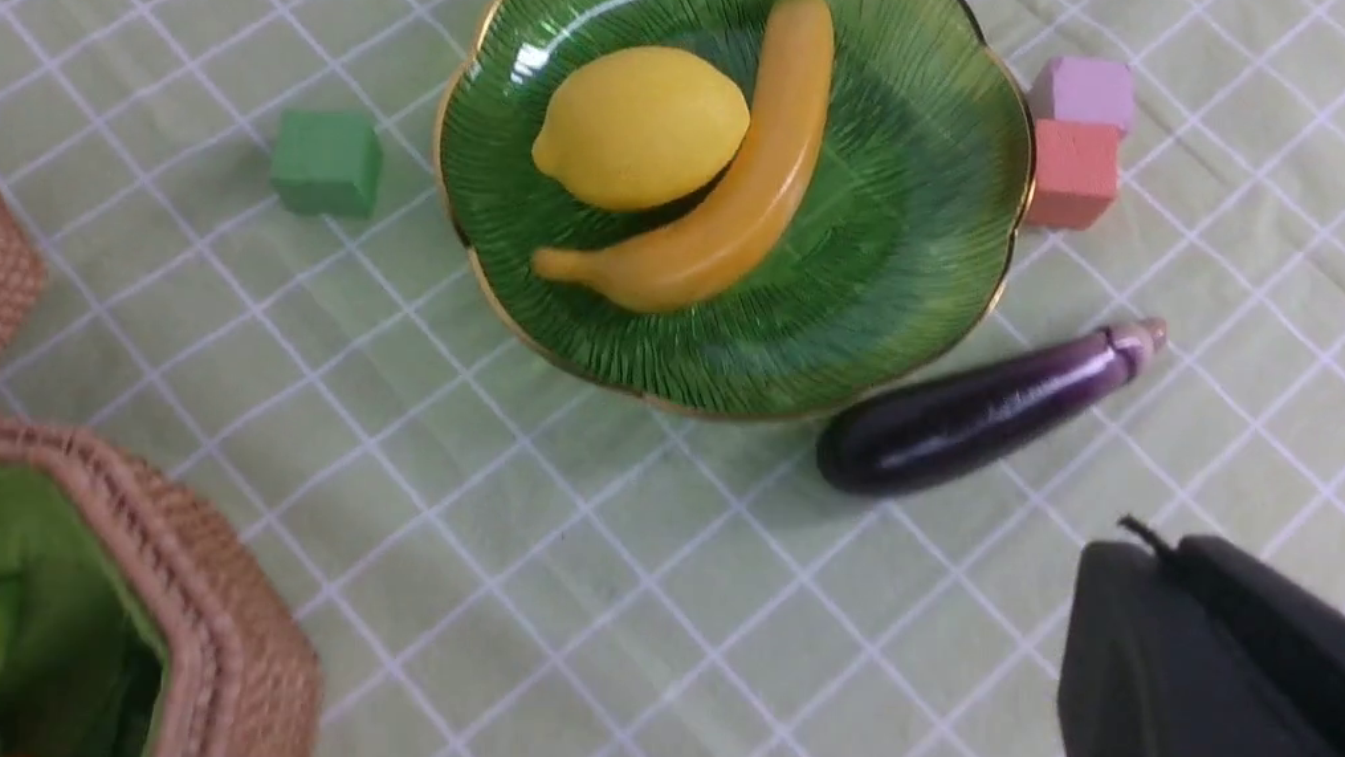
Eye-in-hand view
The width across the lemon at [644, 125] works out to 7.4 cm.
